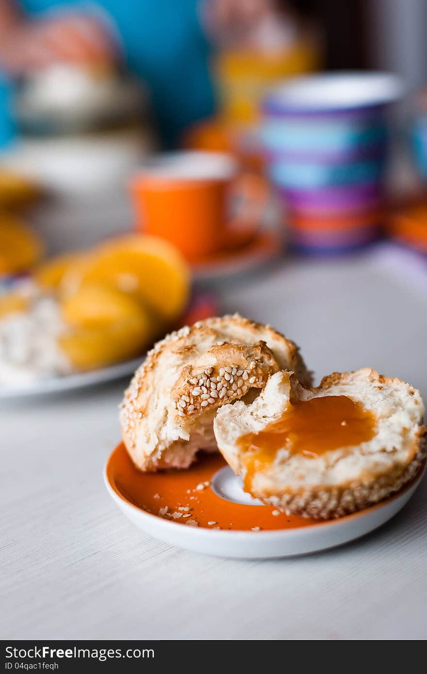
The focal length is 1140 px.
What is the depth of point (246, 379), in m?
0.546
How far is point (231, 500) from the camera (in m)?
0.543
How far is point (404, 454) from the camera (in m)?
0.502
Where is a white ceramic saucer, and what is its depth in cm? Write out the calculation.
Pixel: (233, 537)
Edge pixels: (112, 497), (390, 518)
Size in the image = √((390 − 112)² + (518 − 497)²) = 279 px
True size ≈ 12.2 cm
Depth = focal length × true size ÷ size in the image = 1140 × 12.2 ÷ 279 = 49.8 cm
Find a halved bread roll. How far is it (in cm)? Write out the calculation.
Pixel: (325, 441)
Edge pixels: (220, 449), (426, 430)
Size in the image = √((426 − 220)² + (449 − 430)²) = 207 px
True size ≈ 9.2 cm
Depth = focal length × true size ÷ size in the image = 1140 × 9.2 ÷ 207 = 50.7 cm
